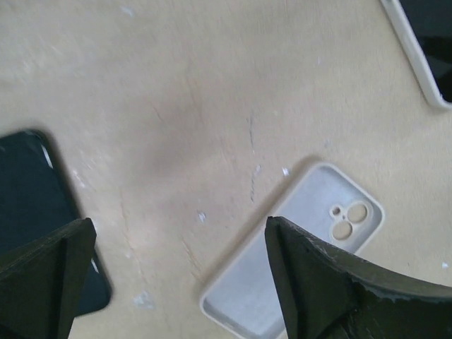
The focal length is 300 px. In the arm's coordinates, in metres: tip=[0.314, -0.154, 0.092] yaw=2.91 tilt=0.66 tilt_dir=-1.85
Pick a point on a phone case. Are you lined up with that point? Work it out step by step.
Phone case: pixel (320, 201)
Spot straight below the gripper: (181, 188)
Gap right in the image ≈ 0.106 m
Gap up in the image ≈ -0.011 m
Image right, in the arm's axes = (cos(yaw), sin(yaw)) = (cos(2.91), sin(2.91)) = (-0.973, 0.230)
Image up, in the arm's axes = (-sin(yaw), cos(yaw)) = (-0.230, -0.973)
Move = gap right × image right + gap up × image up = 0.106 × (-0.973, 0.230) + (-0.011) × (-0.230, -0.973) = (-0.101, 0.035) m
New position = tip + move = (0.314, -0.154) + (-0.101, 0.035) = (0.213, -0.119) m
Distance to move = √((-0.101)² + 0.035²) = 0.107 m
Lined up (within 0.02 m)? 0.107 ≥ 0.02, so no
